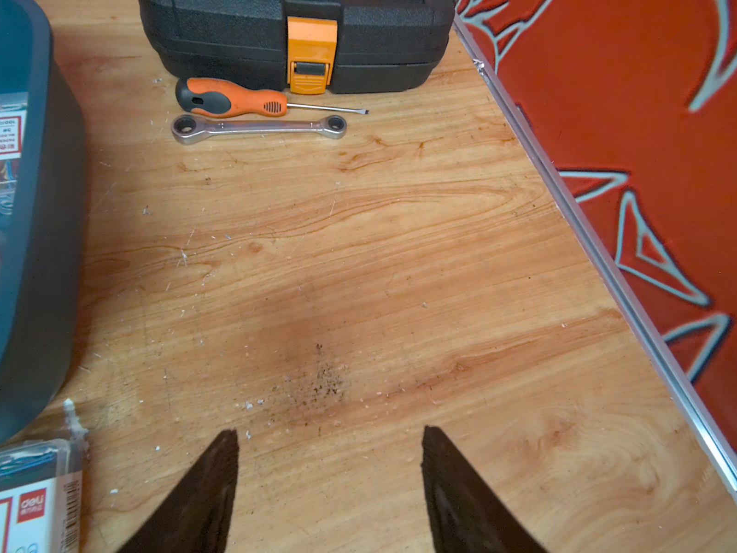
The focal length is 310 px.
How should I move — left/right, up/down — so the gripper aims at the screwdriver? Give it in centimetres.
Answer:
9.1 cm left and 9.2 cm up.
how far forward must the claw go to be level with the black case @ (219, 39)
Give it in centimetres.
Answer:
Approx. 20.8 cm.
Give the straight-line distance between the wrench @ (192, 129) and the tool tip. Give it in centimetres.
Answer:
Approx. 23.7 cm.
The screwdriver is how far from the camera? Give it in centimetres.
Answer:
Approx. 23.8 cm.
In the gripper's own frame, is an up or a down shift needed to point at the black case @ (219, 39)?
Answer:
Up.
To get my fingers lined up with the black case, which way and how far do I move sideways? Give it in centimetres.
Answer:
8.4 cm left.
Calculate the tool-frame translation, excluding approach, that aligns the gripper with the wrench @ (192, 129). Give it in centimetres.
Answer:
11.1 cm left and 7.2 cm up.
